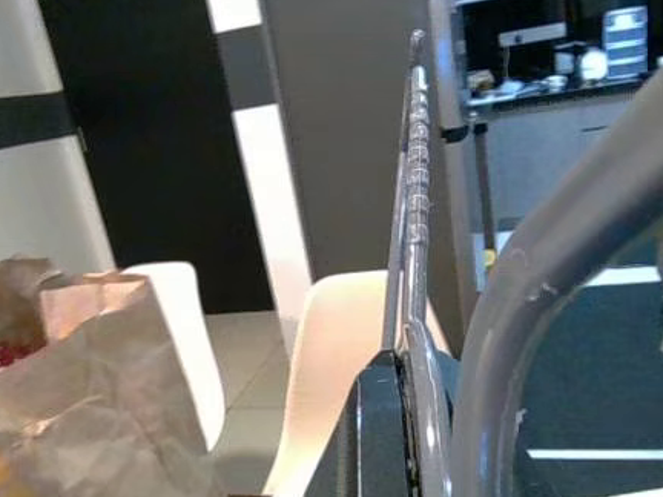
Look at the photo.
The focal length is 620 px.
Find the distance between the spot at x=385, y=405 and the spot at x=181, y=473. I need it in mm.
Roughly 350 mm
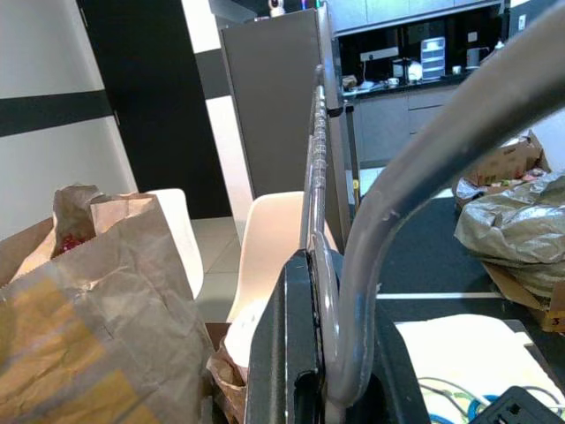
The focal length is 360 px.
Find the distance between the spot at x=259, y=389 and the spot at x=57, y=356. I need it in mm.
Roughly 299 mm
